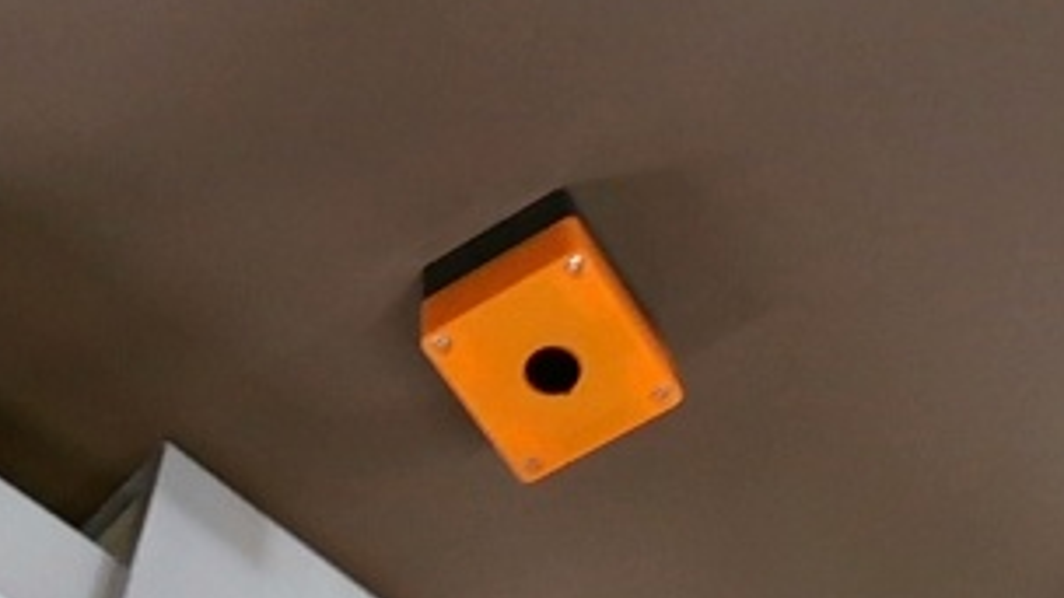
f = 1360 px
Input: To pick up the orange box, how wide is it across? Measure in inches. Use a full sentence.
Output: Width-wise, the orange box comes in at 3 in.
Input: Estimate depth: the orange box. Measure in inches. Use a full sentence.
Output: Along the camera's viewing axis, the orange box is 20 in out.
